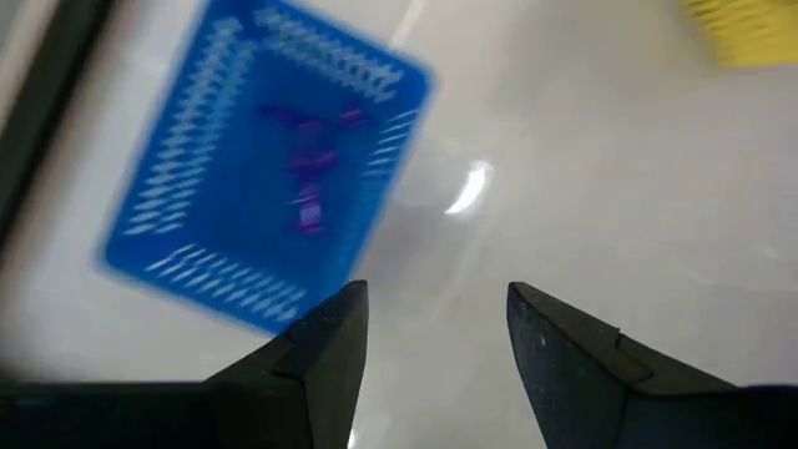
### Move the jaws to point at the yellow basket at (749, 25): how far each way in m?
0.19 m to the right, 0.09 m up

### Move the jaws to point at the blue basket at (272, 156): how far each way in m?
0.09 m to the left, 0.01 m up

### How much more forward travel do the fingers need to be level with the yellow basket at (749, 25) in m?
around 0.17 m

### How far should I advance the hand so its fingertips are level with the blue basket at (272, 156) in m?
around 0.15 m

